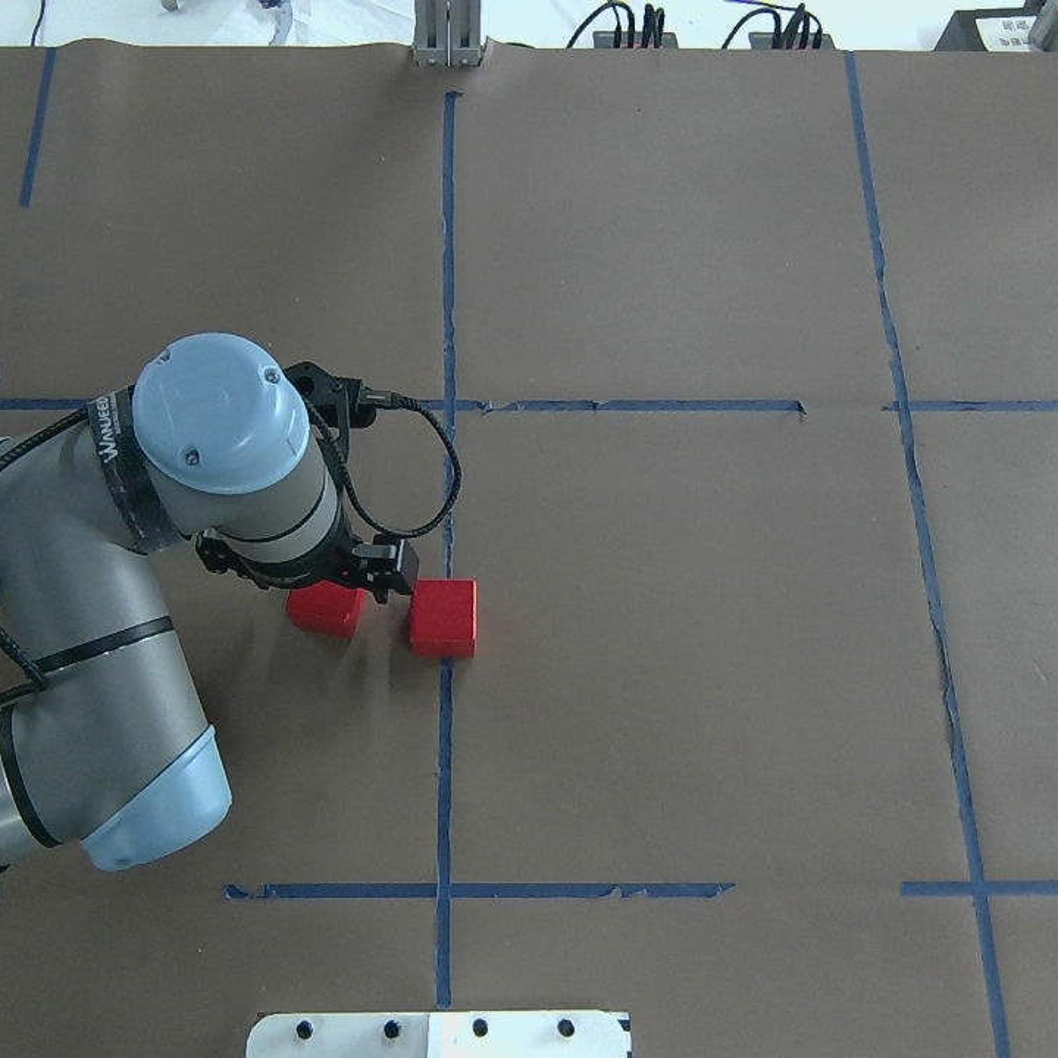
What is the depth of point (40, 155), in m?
0.985
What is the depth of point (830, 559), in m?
0.852
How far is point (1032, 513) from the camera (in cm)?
86.4
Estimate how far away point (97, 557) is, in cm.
50.0
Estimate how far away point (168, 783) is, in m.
0.498
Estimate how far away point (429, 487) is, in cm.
87.0
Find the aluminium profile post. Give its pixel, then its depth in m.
(447, 34), 0.992 m
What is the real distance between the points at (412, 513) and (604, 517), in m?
0.161
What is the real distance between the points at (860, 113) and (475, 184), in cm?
39.3
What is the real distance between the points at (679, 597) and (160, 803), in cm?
47.3
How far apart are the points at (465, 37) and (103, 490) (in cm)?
70.4
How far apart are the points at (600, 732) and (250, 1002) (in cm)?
32.0
